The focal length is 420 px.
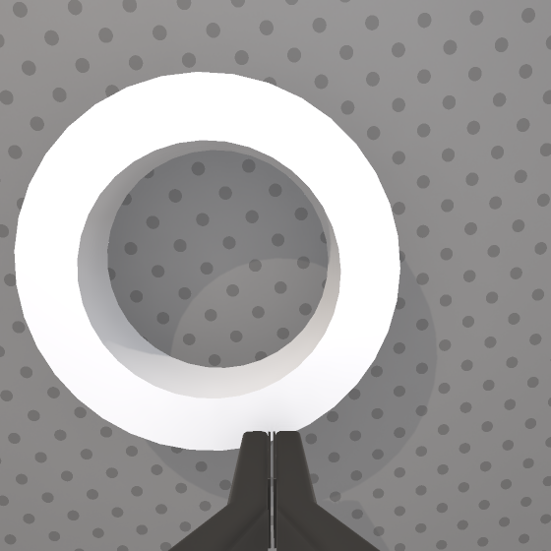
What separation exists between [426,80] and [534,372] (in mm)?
112

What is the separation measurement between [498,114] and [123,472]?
7.24 inches

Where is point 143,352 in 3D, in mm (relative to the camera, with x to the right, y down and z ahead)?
(-44, 26, 142)

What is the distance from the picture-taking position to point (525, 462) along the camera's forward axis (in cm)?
16.4

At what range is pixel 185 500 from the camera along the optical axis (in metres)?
0.162

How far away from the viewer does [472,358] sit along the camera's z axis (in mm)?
156

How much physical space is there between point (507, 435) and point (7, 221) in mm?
196

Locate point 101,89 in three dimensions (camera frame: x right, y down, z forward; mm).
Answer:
(-55, -60, 135)

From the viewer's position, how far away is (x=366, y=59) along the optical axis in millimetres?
136

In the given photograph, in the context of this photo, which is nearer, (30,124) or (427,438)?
(30,124)

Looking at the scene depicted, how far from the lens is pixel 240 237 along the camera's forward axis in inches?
5.71

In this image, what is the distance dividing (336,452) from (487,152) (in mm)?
120

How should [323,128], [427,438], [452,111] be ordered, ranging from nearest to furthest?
[323,128] < [452,111] < [427,438]

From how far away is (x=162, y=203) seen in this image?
0.466 ft

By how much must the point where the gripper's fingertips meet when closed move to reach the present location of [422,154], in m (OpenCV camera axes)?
(0.050, -0.097, 0.012)

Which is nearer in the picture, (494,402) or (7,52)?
(7,52)

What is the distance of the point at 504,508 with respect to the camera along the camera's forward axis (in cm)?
16.7

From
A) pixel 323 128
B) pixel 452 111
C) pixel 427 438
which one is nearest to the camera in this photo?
pixel 323 128

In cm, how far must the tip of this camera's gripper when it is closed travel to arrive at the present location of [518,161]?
12.7

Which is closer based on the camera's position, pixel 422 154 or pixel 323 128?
pixel 323 128

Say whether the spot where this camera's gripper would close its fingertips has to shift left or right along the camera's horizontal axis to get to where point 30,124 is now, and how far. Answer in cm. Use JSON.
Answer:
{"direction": "left", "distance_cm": 7.8}

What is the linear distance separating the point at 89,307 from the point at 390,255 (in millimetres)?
90

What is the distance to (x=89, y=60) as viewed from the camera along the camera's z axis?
0.438 feet

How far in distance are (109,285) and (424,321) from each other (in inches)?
4.39

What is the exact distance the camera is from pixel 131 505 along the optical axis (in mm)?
162

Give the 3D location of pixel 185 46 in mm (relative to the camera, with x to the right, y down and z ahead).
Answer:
(-28, -72, 134)
